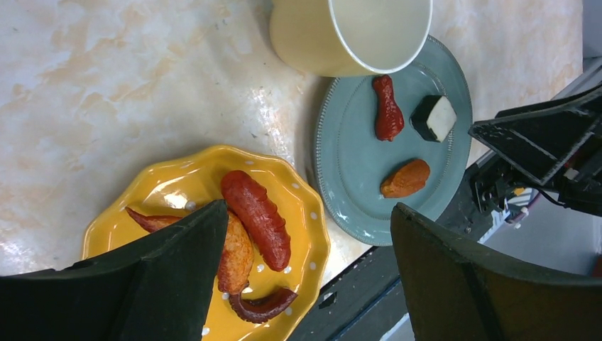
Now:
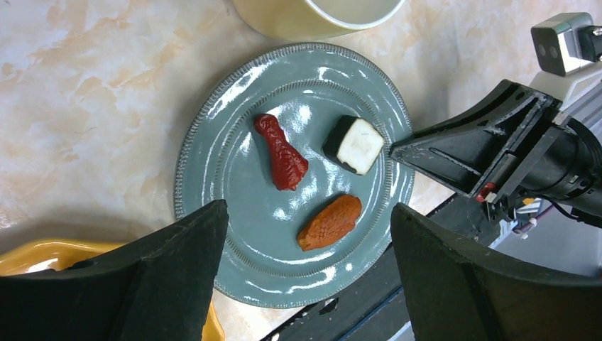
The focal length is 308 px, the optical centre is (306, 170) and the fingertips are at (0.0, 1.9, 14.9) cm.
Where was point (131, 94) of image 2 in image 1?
[130, 106]
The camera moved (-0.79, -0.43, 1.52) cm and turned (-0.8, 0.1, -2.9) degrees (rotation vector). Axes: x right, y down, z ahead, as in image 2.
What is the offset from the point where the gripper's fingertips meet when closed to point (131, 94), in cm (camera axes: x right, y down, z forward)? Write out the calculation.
In image 1: (130, 106)
Lens distortion: small
With the camera's turn undone = (130, 106) rotated by (0.8, -0.1, 2.9) degrees = (132, 93)
Shift in x = 132 - 131 = 1 px, too small to triangulate
Depth by eye ≈ 19.3 cm
Right of the camera = (x - centre x) · depth / focal length = (131 - 306) · 19.3 / 308 = -11.0 cm
Down from the camera = (y - centre y) · depth / focal length = (94 - 170) · 19.3 / 308 = -4.8 cm
From the fingertips = (right, down, depth) - fingertips = (-11.0, -4.8, 19.3) - (0.0, 1.9, 14.9) = (-11.0, -6.7, 4.4) cm
Would the fingertips close on that exact spot? no
